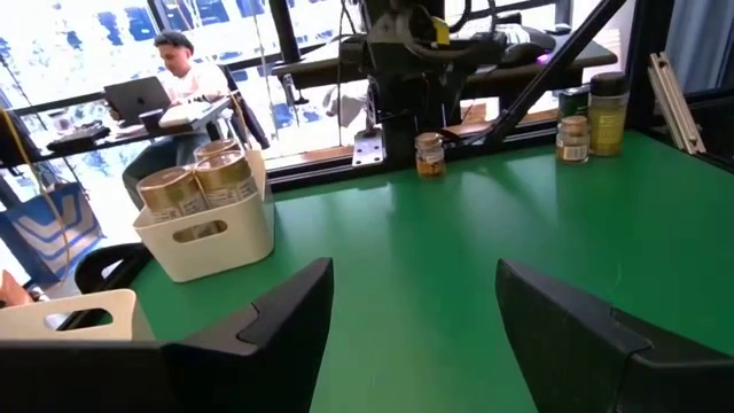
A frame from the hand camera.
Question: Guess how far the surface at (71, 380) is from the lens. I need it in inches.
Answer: 1.4 in from the camera.

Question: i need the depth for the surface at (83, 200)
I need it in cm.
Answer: 250.7 cm from the camera.

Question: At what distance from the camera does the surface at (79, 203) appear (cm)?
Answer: 247.6 cm from the camera.

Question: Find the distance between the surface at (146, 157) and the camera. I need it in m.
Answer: The camera is 2.215 m from the surface at (146, 157).

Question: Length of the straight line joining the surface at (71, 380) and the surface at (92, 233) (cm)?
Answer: I get 311.0 cm.

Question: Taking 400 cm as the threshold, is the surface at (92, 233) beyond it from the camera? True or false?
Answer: false

